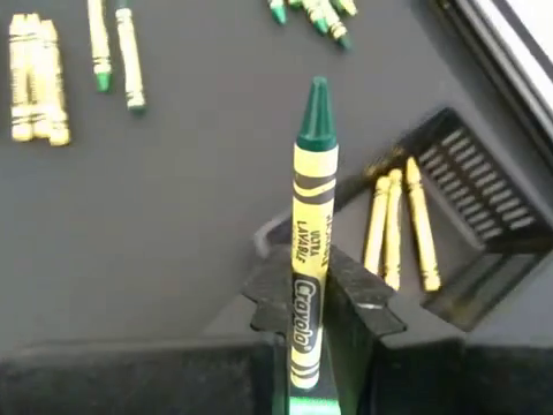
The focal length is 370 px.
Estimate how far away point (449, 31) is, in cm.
31.5
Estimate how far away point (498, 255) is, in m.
0.246
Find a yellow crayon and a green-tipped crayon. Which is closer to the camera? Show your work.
Yellow crayon: pixel (418, 209), depth ≈ 25.6 cm
Green-tipped crayon: pixel (316, 148), depth ≈ 7.9 cm
Compare the depths: 7.9 < 25.6
Closer: green-tipped crayon
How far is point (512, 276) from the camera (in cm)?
21.9
